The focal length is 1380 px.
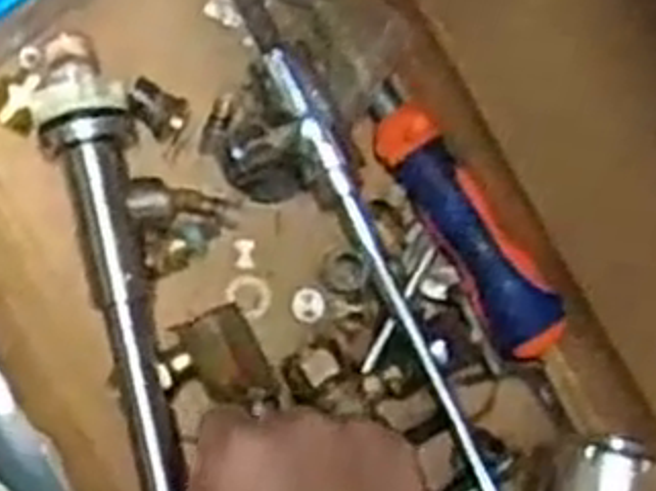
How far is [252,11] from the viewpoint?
1.949 feet

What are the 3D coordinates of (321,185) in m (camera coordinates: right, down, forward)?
(-0.003, -0.026, 0.595)

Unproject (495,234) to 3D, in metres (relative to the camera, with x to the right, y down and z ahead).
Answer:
(0.071, -0.005, 0.583)

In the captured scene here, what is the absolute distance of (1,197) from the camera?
577 millimetres

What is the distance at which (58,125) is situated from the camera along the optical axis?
559 mm

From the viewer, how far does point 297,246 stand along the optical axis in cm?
61.2

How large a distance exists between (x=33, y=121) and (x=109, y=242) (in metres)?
0.058

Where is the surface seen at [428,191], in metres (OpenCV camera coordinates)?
(0.042, -0.023, 0.588)

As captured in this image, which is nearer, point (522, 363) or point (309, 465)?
point (309, 465)

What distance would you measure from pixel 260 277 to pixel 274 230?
0.023 meters

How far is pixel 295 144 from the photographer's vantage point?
0.572m

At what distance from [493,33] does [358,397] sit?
6.61 inches

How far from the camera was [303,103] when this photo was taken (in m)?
0.579

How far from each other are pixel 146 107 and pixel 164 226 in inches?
2.03

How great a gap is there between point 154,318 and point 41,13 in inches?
5.36

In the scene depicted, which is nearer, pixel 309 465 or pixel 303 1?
pixel 309 465

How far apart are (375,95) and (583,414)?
0.171 m

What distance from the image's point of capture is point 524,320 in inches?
22.94

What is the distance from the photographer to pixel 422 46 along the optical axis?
55.0 cm

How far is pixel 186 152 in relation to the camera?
1.969 feet
